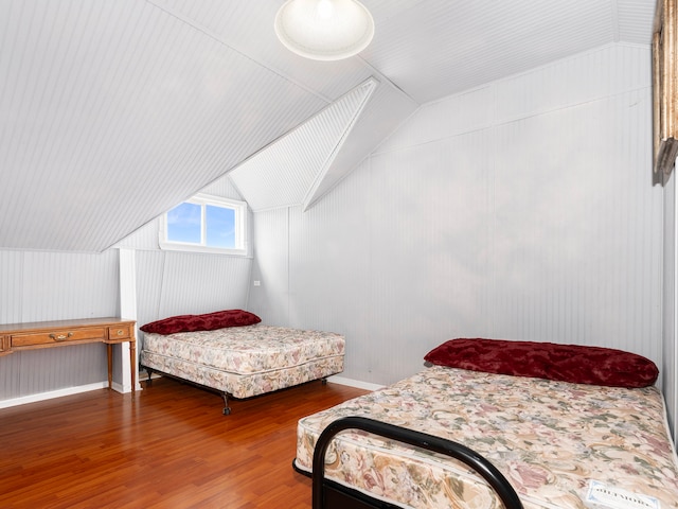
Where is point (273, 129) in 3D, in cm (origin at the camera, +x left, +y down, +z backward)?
(56, -108, -355)

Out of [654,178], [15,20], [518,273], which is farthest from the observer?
[518,273]

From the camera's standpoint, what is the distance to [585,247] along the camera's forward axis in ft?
10.3

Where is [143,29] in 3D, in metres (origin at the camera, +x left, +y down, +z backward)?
(1.14, -1.32, -2.40)

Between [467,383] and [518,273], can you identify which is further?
[518,273]

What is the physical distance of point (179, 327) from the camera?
456 centimetres

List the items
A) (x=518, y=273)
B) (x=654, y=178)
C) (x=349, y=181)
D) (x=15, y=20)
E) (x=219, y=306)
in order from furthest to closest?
(x=219, y=306) → (x=349, y=181) → (x=518, y=273) → (x=654, y=178) → (x=15, y=20)

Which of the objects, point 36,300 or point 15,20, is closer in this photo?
point 15,20

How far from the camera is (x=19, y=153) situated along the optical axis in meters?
2.82

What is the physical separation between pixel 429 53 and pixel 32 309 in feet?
13.9

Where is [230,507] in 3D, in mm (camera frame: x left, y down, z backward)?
(565, 1314, -2135)

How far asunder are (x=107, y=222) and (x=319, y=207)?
2225 mm

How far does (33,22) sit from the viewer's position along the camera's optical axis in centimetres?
216

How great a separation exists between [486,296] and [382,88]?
2.05m

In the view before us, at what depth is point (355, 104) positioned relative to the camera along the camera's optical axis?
3814 mm

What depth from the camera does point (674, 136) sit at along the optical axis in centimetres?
172

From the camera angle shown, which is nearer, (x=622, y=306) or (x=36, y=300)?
(x=622, y=306)

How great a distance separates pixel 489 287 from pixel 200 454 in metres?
2.61

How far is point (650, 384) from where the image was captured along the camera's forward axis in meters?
2.51

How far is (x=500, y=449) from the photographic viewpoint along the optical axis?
1.65 meters

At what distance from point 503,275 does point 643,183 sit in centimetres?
117

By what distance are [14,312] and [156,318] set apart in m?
1.35

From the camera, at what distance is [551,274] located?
3266 millimetres
